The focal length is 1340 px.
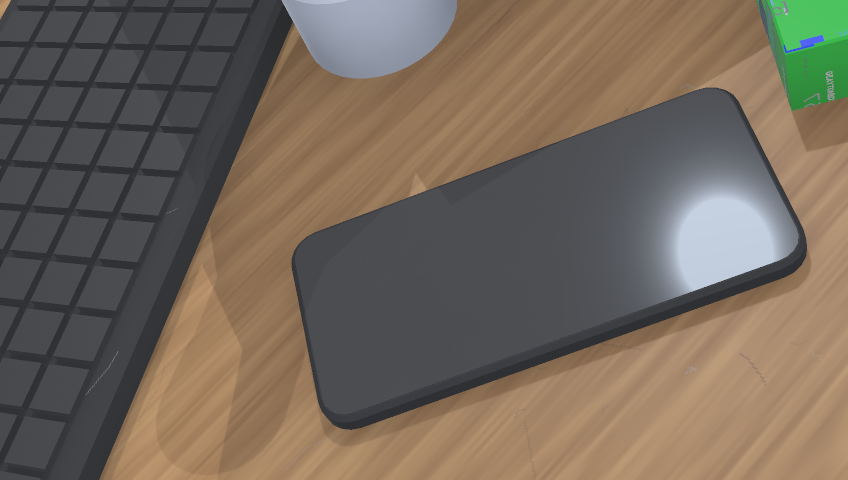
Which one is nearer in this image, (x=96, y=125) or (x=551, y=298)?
(x=551, y=298)

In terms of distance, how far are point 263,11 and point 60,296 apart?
0.439 feet

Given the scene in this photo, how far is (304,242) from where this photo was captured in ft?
1.459

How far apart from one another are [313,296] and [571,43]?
5.10 inches

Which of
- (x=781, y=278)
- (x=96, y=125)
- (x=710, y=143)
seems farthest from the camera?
(x=96, y=125)

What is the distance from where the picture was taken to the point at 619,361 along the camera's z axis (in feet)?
1.295

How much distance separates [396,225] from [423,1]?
87mm

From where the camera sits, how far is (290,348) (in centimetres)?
43.3

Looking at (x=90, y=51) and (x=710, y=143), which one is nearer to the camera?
(x=710, y=143)

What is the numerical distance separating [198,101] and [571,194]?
0.147m

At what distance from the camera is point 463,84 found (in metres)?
0.474

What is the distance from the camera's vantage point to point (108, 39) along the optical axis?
1.701 ft

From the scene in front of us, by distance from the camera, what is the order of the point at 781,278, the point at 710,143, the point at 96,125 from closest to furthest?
the point at 781,278, the point at 710,143, the point at 96,125

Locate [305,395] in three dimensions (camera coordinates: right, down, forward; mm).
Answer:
(-37, 49, 421)

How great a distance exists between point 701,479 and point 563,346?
0.057 meters

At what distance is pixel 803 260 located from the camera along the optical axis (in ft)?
1.290

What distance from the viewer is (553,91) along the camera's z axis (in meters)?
0.460

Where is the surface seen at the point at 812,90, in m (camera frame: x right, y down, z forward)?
(0.121, -0.047, 0.418)

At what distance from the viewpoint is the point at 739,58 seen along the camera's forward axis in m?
0.444

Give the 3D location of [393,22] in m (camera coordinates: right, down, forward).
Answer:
(-0.011, -0.076, 0.469)

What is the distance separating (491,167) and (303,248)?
68mm

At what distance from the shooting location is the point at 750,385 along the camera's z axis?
37.8 centimetres
